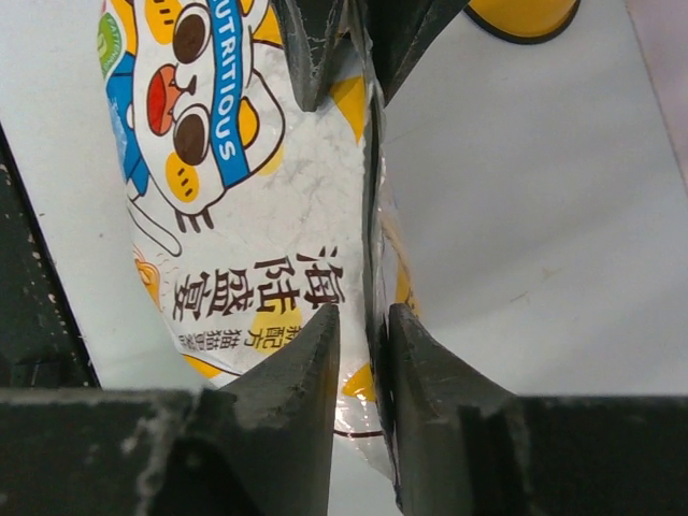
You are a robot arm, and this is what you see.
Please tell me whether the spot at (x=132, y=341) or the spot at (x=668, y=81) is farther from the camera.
The spot at (x=668, y=81)
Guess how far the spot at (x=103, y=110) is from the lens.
36.9 cm
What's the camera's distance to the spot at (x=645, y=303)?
54.6 cm
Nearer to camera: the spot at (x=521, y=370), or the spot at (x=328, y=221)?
The spot at (x=328, y=221)
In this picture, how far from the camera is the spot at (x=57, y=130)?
35.7 cm
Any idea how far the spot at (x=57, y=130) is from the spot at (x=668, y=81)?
69.5 cm
